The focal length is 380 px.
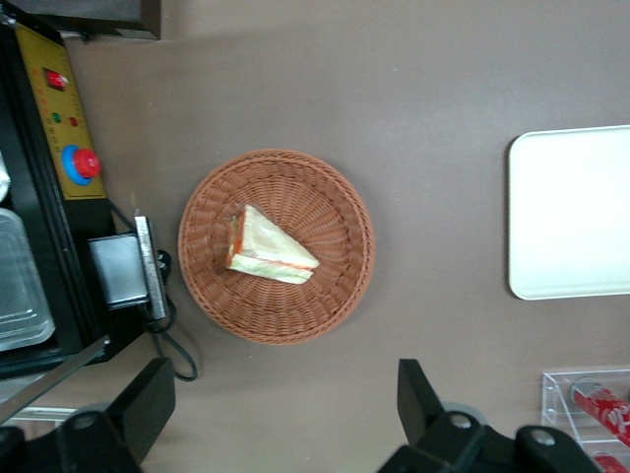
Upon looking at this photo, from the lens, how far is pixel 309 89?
58.3 cm

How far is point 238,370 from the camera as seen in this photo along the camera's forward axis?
0.653 meters

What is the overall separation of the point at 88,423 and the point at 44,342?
54.7 cm

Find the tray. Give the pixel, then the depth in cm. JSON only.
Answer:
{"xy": [571, 212], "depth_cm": 59.9}

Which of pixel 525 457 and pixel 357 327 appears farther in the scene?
pixel 357 327

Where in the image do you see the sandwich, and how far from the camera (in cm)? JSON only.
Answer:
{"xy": [268, 251], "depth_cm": 51.1}

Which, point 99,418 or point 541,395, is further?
point 541,395

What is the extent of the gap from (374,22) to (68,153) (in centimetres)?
47.9

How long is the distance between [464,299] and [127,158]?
58.9 centimetres

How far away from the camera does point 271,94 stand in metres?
0.586

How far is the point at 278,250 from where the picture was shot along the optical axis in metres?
0.527

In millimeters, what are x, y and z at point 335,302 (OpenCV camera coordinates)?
(27, 94, 594)

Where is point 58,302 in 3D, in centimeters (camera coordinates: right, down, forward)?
(-34.0, 7.9, 49.7)

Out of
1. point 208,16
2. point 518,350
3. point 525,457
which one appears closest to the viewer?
point 525,457

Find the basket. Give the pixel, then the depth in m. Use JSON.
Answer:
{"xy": [330, 202], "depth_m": 0.590}

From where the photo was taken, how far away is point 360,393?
65.4 cm

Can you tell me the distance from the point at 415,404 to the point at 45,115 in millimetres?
580

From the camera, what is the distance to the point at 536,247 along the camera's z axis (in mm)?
607

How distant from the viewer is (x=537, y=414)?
65.0cm

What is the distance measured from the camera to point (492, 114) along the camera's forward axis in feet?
1.913
